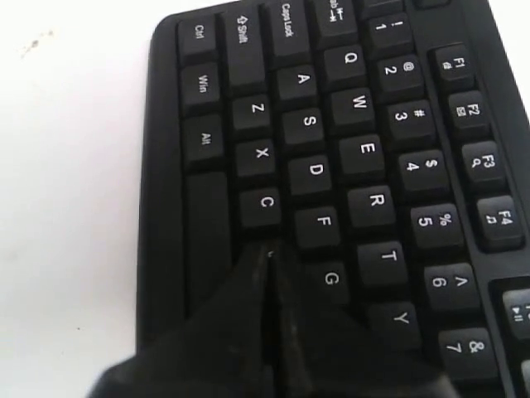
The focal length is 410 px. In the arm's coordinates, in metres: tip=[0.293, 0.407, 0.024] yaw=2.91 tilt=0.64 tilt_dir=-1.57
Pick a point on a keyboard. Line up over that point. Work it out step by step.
Keyboard: pixel (364, 158)
Spot straight below the gripper: (276, 296)
Error right in the picture ≈ 0.031 m
Error up in the picture ≈ 0.047 m
Picture right, in the arm's axes = (cos(yaw), sin(yaw)) = (cos(2.91), sin(2.91)) = (-0.973, 0.230)
Picture up, in the arm's axes = (-sin(yaw), cos(yaw)) = (-0.230, -0.973)
Move = error right × picture right + error up × picture up = 0.031 × (-0.973, 0.230) + 0.047 × (-0.230, -0.973) = (-0.041, -0.039) m
New position = tip + move = (0.293, 0.407) + (-0.041, -0.039) = (0.252, 0.368) m
Length of the move = √((-0.041)² + (-0.039)²) = 0.057 m
Lined up already (within 0.02 m)? 0.057 ≥ 0.02, so no
